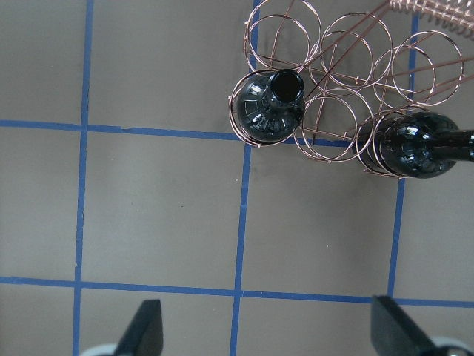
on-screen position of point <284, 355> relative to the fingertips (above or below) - Below.
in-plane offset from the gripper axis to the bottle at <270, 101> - Right by 0.5 inches; up by 4.2 inches.
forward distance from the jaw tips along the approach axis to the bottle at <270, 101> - 4.6 inches.
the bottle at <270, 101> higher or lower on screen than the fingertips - Higher.
